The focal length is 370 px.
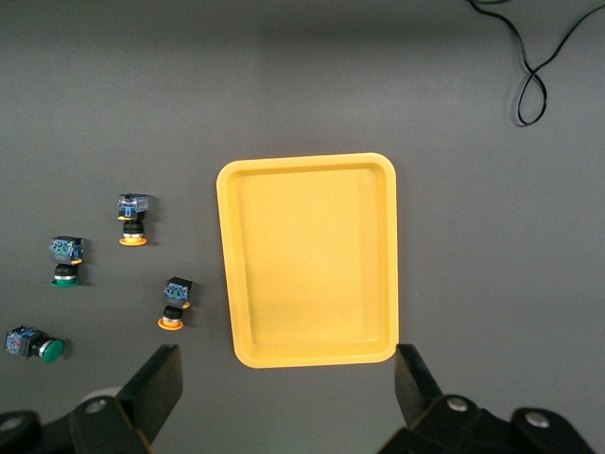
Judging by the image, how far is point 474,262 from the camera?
589 mm

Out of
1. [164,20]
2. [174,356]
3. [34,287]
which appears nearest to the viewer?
[174,356]

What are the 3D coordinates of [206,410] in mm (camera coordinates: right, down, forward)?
(-176, 327, 650)

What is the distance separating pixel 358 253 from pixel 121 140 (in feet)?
1.36

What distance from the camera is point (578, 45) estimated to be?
527 millimetres

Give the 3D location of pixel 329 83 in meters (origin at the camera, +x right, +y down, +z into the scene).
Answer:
(0.036, -0.216, 0.545)

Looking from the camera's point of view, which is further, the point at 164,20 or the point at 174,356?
the point at 164,20

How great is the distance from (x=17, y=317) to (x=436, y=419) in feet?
2.48

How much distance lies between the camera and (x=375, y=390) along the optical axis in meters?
0.63

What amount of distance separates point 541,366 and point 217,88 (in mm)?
701

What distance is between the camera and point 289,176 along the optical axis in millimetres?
569

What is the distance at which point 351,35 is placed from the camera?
1.746 ft

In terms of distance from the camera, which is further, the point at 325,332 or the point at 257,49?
the point at 325,332

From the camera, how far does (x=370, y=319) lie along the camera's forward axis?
23.94 inches

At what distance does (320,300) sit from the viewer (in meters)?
0.60

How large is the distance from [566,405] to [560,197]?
0.37 meters

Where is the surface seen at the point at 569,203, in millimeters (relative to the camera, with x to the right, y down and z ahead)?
(415, -39, 568)

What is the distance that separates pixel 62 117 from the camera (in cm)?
56.3

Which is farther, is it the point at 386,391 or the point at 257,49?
the point at 386,391

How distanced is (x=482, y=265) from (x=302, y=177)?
323 mm

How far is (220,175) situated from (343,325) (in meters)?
0.32

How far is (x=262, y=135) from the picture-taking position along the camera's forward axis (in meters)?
0.56

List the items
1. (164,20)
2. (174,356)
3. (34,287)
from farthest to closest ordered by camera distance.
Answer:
(34,287) > (164,20) > (174,356)
